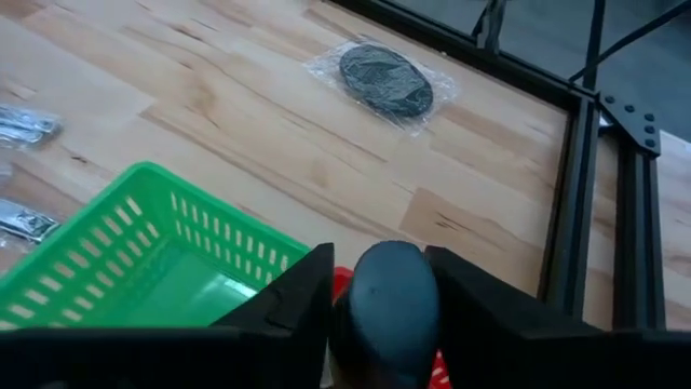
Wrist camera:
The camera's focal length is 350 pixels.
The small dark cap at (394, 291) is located 2.9 cm from the end effector's fingertips.
